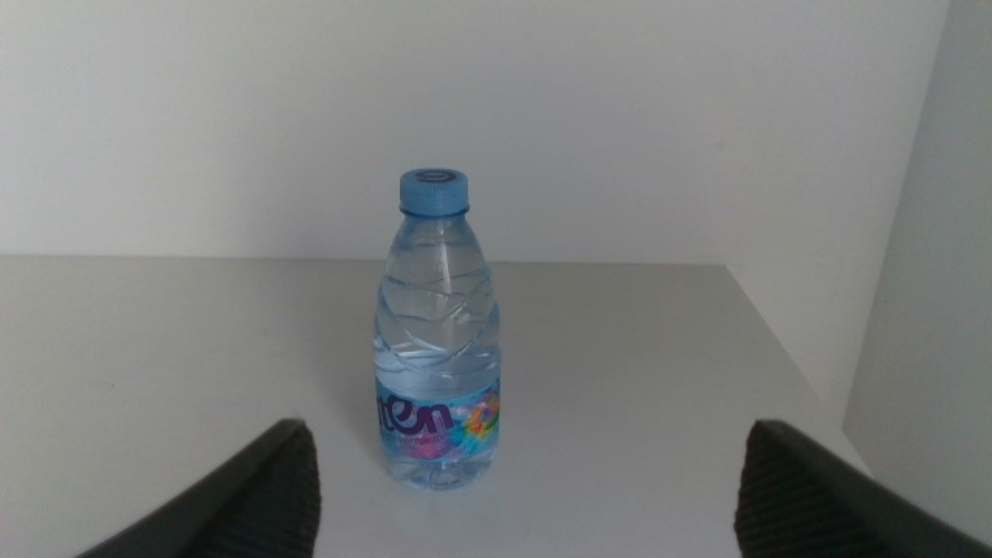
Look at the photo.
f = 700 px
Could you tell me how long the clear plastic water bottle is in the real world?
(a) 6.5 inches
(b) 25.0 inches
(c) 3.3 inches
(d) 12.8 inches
(a) 6.5 inches
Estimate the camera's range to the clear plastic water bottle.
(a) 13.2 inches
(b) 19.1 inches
(a) 13.2 inches
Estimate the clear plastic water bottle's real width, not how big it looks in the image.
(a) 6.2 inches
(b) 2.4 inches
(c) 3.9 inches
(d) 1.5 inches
(b) 2.4 inches
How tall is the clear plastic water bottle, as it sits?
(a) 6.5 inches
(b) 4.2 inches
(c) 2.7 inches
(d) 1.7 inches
(a) 6.5 inches
